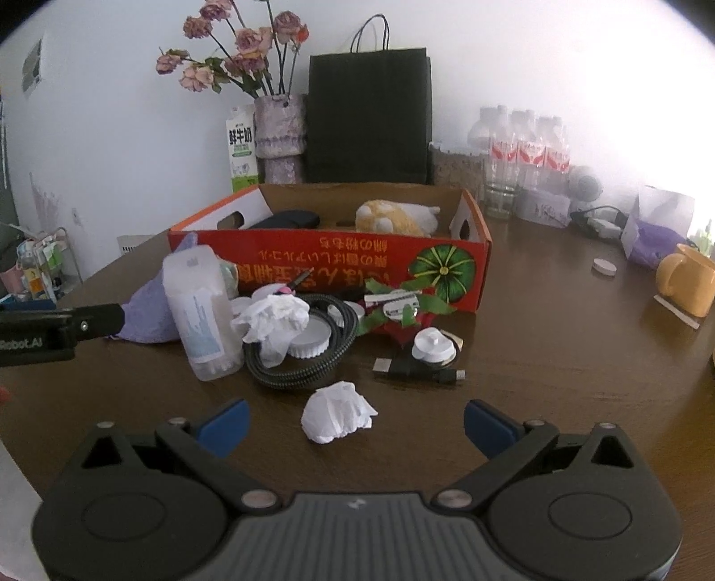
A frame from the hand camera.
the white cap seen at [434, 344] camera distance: 22.9 centimeters
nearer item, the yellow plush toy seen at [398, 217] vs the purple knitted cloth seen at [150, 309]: The purple knitted cloth
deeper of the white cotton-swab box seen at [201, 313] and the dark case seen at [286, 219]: The dark case
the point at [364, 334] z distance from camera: 27.6 centimeters
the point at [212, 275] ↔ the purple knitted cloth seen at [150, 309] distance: 15.5 centimeters
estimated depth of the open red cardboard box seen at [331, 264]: 29.5 centimeters
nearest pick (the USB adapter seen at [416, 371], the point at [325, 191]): The USB adapter seen at [416, 371]
